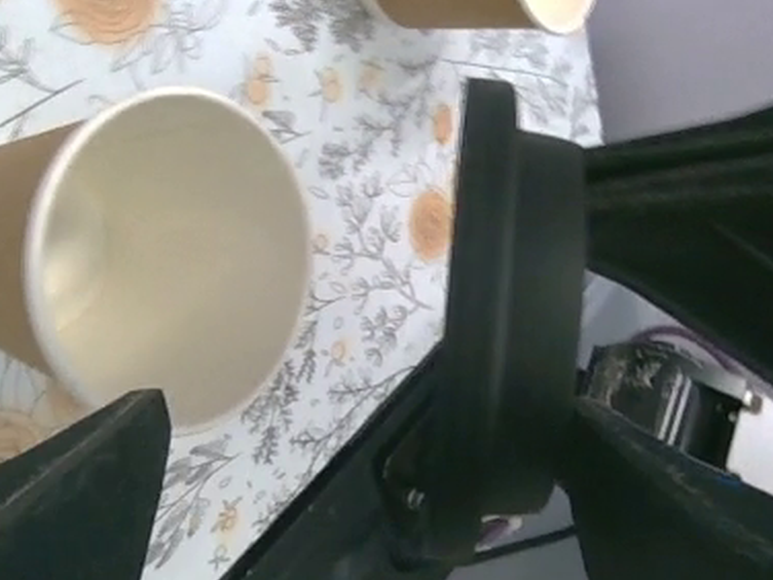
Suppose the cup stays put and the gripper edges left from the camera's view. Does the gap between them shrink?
yes
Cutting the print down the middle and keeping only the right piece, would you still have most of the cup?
no
